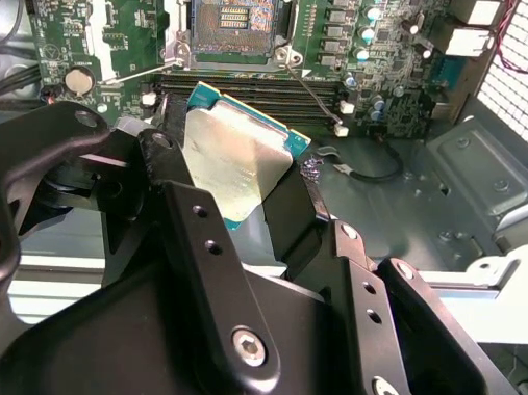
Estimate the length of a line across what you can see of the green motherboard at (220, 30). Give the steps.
Real size ≈ 30.3 cm
Opposite edges: (33, 30), (489, 30)
Size in pixels = 489 − 33 = 456 px
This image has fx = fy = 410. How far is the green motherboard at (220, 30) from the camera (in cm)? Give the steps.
Depth = focal length × real size ÷ size in pixels = 410 × 30.3 ÷ 456 = 27.2 cm
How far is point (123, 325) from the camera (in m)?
0.065
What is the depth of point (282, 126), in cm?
14.4
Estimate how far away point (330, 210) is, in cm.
26.9
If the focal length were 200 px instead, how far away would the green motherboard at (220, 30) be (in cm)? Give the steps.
Depth = focal length × real size ÷ size in pixels = 200 × 30.3 ÷ 456 = 13.3 cm
